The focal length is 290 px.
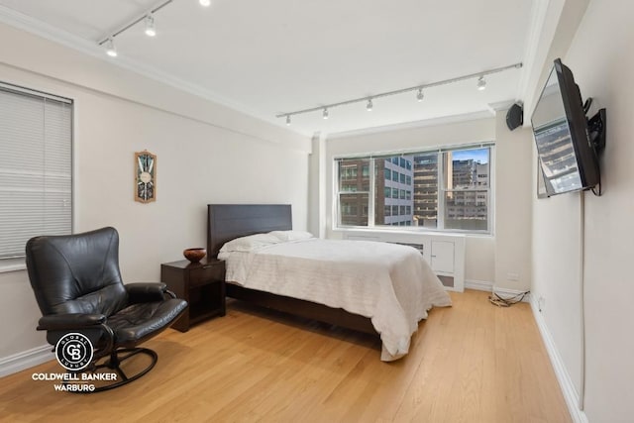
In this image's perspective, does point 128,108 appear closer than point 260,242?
Yes

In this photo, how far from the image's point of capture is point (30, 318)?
2.38 meters

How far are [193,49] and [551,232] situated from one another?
142 inches

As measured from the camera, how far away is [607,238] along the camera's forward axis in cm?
139

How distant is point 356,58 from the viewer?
2.81 meters

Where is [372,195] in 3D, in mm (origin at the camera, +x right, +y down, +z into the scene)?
(1068, -302, 5586)

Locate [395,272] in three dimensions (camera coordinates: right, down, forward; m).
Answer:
(0.73, 0.57, 2.70)

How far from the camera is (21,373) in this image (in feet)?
7.43

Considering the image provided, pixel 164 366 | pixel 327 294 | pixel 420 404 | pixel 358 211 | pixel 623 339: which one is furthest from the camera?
pixel 358 211

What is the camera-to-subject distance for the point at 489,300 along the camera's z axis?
391 cm

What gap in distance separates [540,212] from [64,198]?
4.67m

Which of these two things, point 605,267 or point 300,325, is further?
point 300,325

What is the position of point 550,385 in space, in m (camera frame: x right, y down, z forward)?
(1.67, 1.25, 2.10)

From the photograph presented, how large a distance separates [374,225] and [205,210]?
10.3ft

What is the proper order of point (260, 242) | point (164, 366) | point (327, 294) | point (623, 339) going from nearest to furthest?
point (623, 339) → point (164, 366) → point (327, 294) → point (260, 242)

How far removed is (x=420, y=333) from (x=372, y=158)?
3.41 metres

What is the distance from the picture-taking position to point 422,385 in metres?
2.12

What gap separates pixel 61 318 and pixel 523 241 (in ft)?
15.8

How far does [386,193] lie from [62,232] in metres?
4.60

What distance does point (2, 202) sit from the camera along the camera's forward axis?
7.39 feet

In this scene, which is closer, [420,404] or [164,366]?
[420,404]

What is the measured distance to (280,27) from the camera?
2.34 metres

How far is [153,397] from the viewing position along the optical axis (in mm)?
1968
